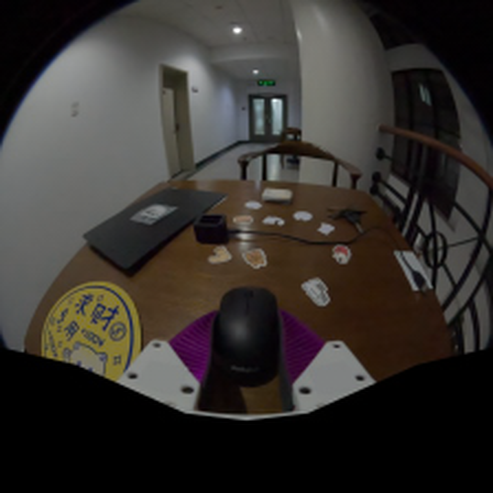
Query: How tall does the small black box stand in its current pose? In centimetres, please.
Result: 3.4 cm
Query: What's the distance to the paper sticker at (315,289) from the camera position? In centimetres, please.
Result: 23.1 cm
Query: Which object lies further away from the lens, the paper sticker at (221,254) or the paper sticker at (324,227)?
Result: The paper sticker at (324,227)
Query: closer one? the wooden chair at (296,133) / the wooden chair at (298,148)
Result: The wooden chair at (298,148)
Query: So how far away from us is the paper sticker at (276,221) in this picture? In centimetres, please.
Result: 37.0 cm
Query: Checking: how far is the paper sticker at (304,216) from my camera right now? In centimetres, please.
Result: 38.2 cm
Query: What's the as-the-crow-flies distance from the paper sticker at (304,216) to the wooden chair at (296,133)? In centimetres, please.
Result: 393.0 cm
